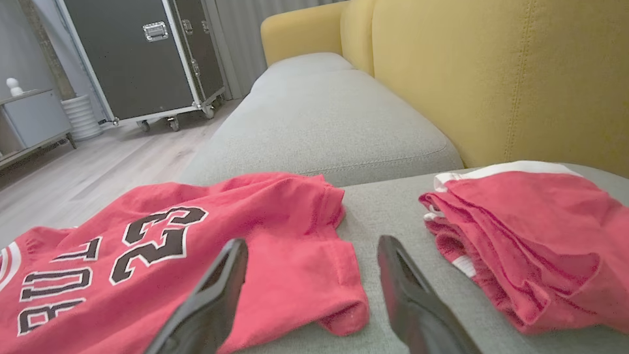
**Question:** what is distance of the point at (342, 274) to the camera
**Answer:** About 24.1 centimetres.

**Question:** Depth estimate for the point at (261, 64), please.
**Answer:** 343.1 centimetres, roughly.

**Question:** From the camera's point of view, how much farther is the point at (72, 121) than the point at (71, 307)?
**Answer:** 253.5 centimetres more distance.

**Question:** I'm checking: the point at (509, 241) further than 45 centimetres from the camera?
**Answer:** No

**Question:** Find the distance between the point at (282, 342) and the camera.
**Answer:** It's 20.1 centimetres away.

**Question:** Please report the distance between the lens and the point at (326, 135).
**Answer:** About 65.5 centimetres.

